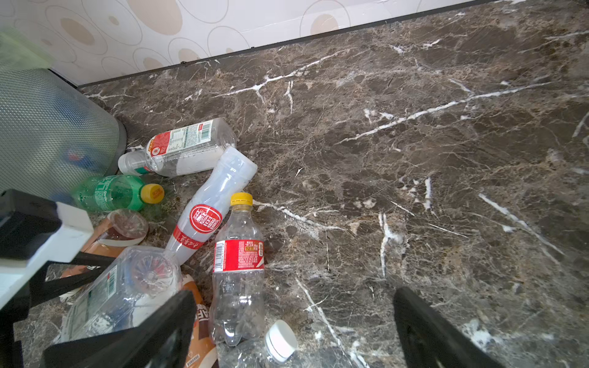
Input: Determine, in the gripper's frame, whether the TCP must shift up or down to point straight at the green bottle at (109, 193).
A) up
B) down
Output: B
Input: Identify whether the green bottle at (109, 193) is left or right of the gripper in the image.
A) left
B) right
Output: A
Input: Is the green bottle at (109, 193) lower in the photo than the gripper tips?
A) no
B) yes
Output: A
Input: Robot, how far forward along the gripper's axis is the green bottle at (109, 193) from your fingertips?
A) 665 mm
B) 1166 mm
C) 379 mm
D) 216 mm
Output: D
